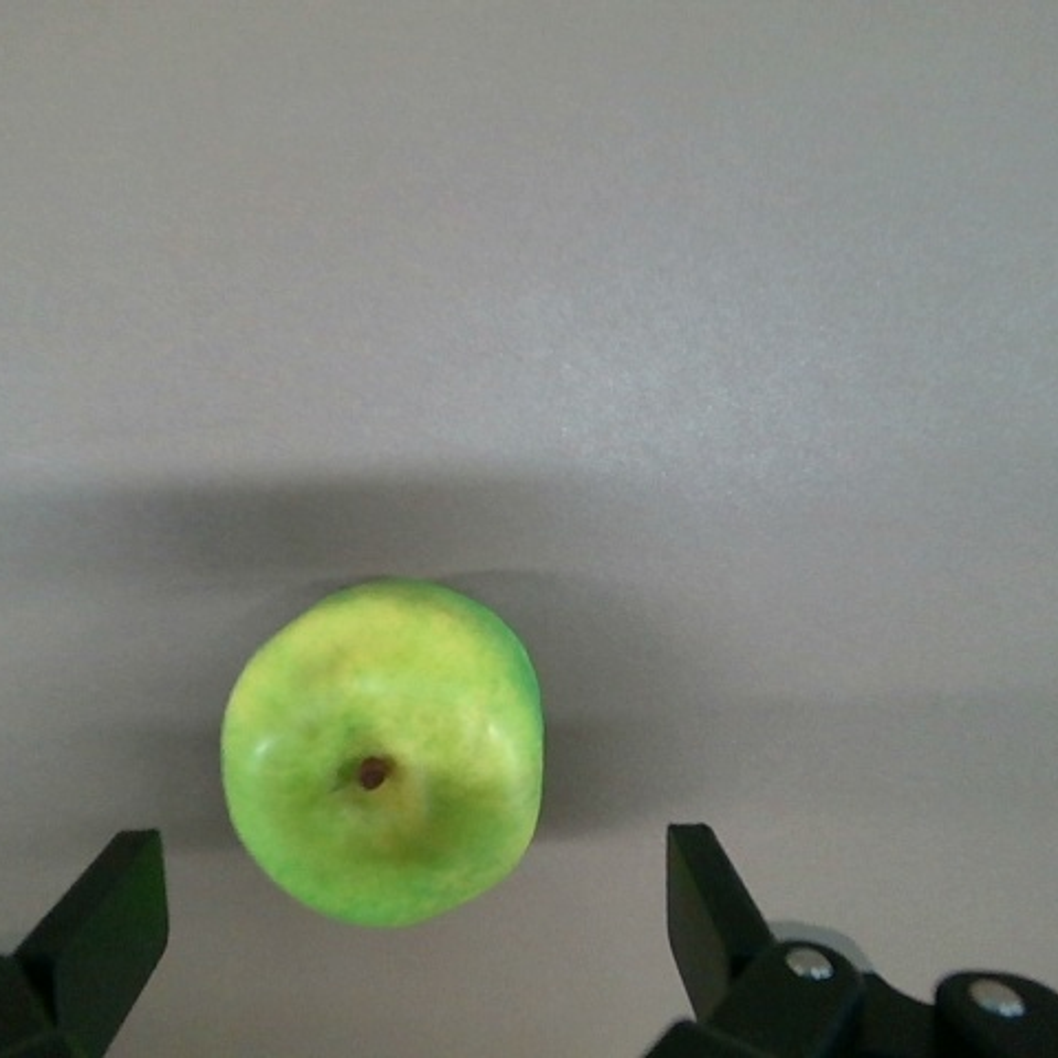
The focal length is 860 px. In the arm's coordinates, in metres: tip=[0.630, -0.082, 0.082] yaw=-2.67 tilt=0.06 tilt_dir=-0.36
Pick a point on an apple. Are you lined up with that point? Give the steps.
Apple: pixel (384, 750)
Spot straight below the gripper: (426, 793)
Error right in the picture: about -0.010 m
Error up in the picture: about 0.009 m
Picture right, in the arm's axes = (cos(yaw), sin(yaw)) = (cos(-2.67), sin(-2.67)) = (-0.891, -0.454)
Picture up, in the arm's axes = (-sin(yaw), cos(yaw)) = (0.454, -0.891)
Move = error right * picture right + error up * picture up = -0.010 * (-0.891, -0.454) + 0.009 * (0.454, -0.891) = (0.013, -0.003) m
Goal = tip + move = (0.630, -0.082) + (0.013, -0.003) = (0.643, -0.085) m
Length of the move = sqrt(0.013^2 + (-0.003)^2) = 0.013 m
Lined up (within 0.02 m)? 0.013 < 0.02, so yes
